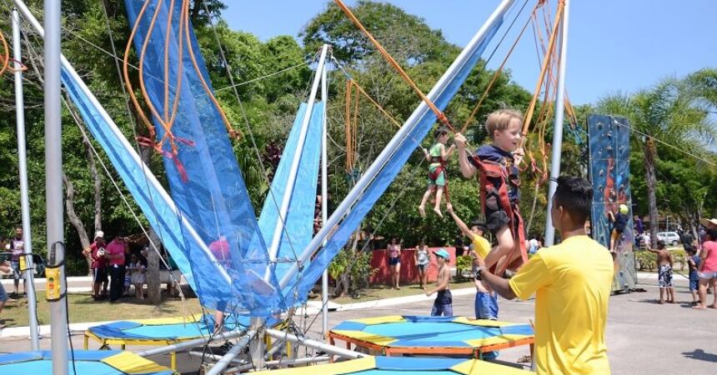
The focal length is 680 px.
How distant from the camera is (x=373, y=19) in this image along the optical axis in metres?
27.5

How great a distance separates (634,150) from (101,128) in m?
28.2

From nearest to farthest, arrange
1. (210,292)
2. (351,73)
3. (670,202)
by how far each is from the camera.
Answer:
(210,292) → (351,73) → (670,202)

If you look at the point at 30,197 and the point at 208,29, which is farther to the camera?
the point at 30,197

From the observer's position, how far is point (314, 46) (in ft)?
93.1

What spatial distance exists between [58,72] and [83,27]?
1215cm

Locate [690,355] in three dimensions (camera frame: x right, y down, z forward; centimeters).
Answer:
(439, 222, 901)

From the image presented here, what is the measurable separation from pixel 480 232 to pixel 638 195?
31446 mm

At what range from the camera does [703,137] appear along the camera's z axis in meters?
22.8

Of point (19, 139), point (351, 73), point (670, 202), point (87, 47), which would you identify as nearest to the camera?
point (19, 139)

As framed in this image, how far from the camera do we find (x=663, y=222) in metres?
68.6

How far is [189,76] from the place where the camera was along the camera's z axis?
5.55 m

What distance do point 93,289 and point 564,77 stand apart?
481 inches

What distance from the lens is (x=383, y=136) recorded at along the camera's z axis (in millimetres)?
16719

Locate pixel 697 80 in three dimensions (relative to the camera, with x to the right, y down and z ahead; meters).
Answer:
(13.04, -4.12, 26.20)

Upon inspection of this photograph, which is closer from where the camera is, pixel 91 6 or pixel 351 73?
pixel 91 6

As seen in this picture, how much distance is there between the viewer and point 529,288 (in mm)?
3082

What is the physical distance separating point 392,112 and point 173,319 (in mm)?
9504

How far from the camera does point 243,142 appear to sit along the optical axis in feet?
56.6

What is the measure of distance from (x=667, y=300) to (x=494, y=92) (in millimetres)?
18064

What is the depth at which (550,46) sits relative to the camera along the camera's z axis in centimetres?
607

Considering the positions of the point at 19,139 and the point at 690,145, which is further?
the point at 690,145

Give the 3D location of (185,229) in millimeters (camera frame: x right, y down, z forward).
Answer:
(-1413, 344, 5562)
